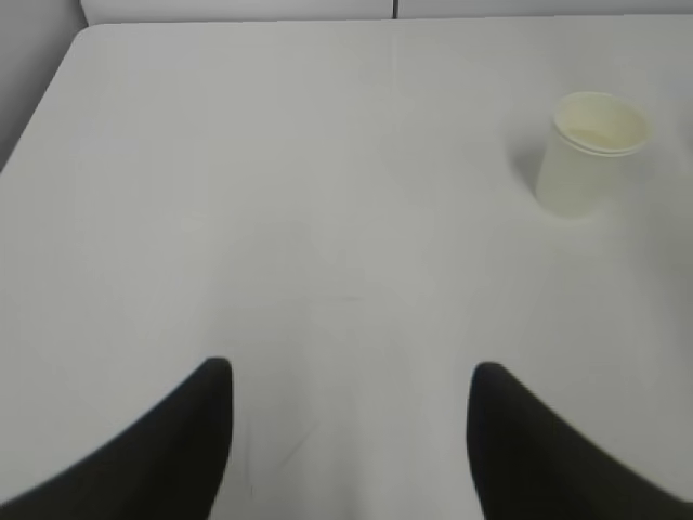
Can I get the width of the paper cup?
Answer: Approx. 6.1 cm
